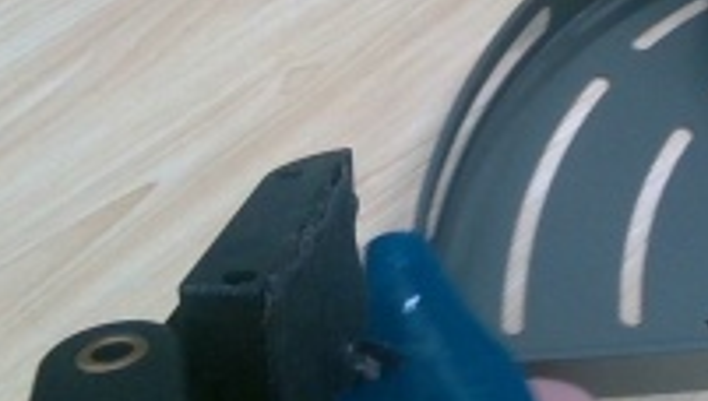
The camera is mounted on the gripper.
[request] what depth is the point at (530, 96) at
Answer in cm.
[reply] 30.3cm
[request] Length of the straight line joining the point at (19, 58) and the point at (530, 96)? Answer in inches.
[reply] 9.1in
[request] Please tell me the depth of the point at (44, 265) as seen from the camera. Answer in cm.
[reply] 31.0cm
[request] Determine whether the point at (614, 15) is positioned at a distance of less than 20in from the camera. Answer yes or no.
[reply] yes
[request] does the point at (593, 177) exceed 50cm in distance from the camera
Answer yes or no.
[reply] no
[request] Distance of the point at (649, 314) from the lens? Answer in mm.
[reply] 247mm
